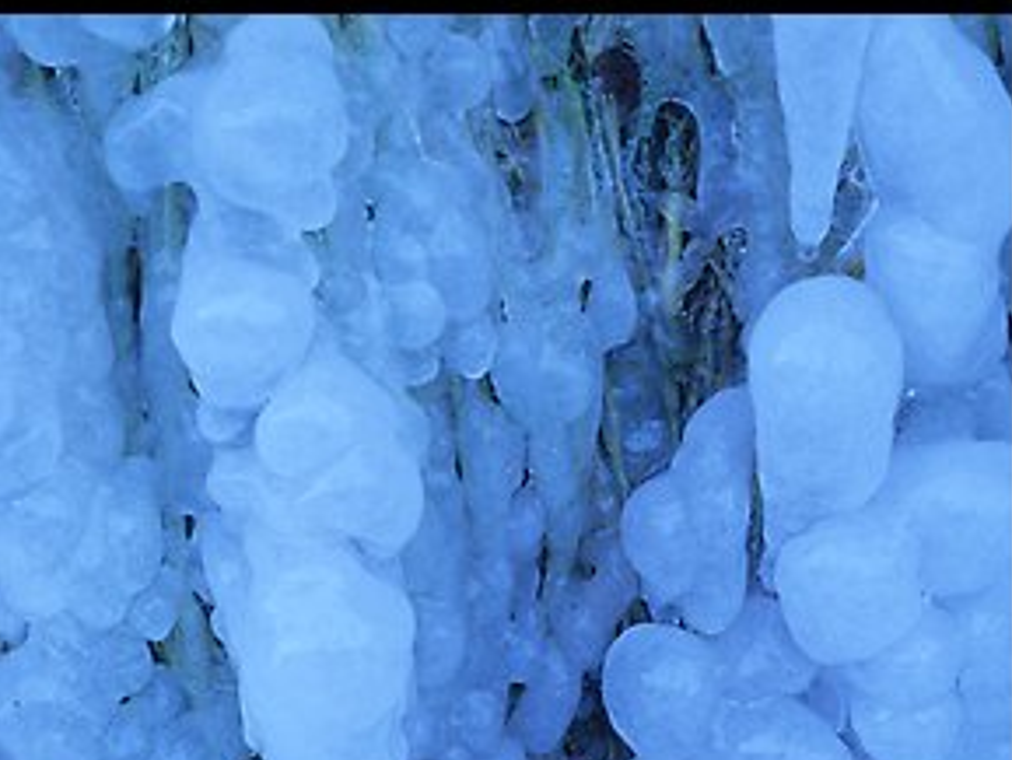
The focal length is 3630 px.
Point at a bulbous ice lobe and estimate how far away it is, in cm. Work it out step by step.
Position in the image: (821, 397)
Edges: (807, 523), (835, 278)
Apparent span = √((835 − 807)² + (523 − 278)²) = 247 px
Actual span ≈ 8.0 cm
Distance from the camera = focal length × actual span / apparent span = 3630 × 8.0 / 247 = 117.6 cm
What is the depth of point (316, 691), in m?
1.15
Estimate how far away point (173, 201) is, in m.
1.20
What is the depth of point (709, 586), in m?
1.24
